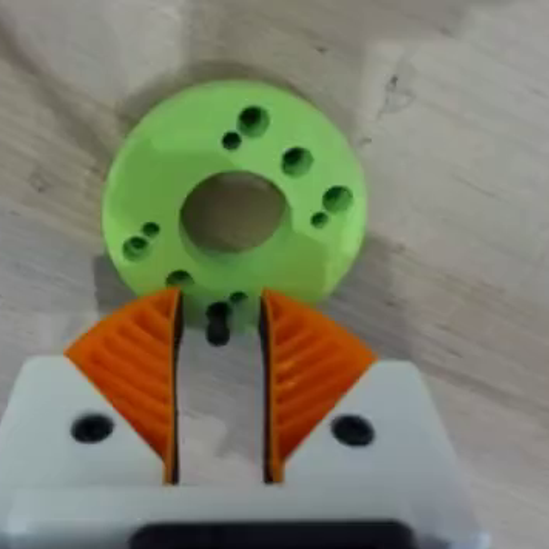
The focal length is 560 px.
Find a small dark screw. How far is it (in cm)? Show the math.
Pixel: (218, 321)
Endpoints: (218, 303), (218, 346)
Span in pixels = 346 - 303 = 43 px
True span ≈ 1.6 cm
Distance = focal length · true span / span in pixels = 560 · 1.6 / 43 = 20.8 cm
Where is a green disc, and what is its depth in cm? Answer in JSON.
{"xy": [235, 212], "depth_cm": 20.7}
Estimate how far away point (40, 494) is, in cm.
9.9
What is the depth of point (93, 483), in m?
0.102
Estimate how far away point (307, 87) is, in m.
0.187
